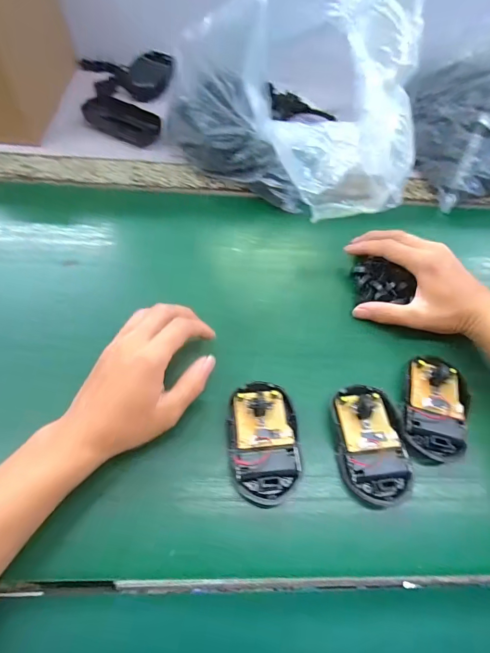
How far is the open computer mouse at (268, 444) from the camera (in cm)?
31.1
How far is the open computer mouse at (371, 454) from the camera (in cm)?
31.3
